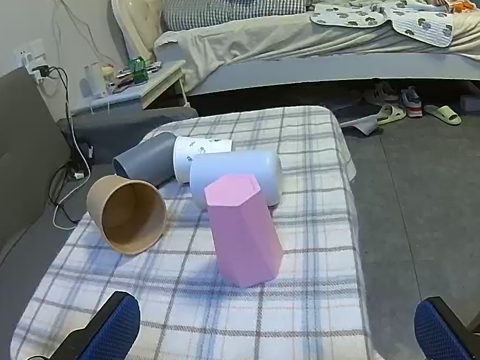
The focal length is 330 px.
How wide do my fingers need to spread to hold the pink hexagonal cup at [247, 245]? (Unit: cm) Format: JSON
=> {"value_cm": 5.6}
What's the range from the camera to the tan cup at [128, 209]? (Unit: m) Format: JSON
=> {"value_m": 0.428}
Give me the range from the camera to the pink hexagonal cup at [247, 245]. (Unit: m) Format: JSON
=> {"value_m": 0.294}
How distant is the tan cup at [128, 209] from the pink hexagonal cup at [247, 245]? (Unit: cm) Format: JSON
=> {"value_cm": 22.8}
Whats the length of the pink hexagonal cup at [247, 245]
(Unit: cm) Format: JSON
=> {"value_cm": 10.7}
